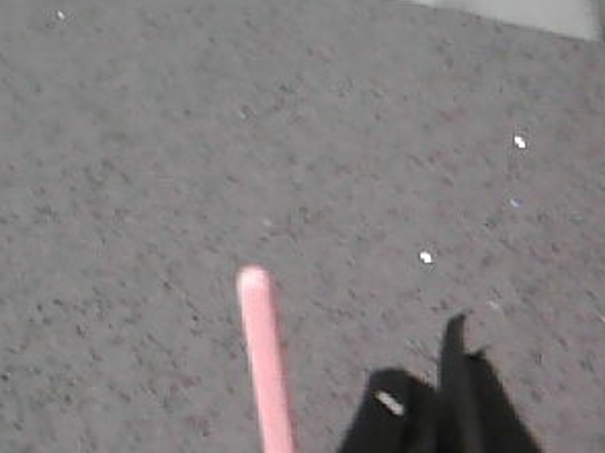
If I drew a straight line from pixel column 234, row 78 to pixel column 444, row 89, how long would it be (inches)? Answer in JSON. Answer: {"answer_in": 5.1}
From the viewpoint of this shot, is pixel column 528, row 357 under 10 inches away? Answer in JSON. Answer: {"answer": false}
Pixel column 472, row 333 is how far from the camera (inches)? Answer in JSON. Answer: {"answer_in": 18.1}
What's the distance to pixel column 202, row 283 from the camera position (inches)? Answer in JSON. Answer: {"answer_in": 20.0}
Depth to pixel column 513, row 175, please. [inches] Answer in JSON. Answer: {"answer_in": 20.6}
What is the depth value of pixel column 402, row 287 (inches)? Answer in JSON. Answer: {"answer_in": 19.1}
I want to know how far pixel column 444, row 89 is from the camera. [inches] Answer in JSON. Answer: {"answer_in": 22.9}
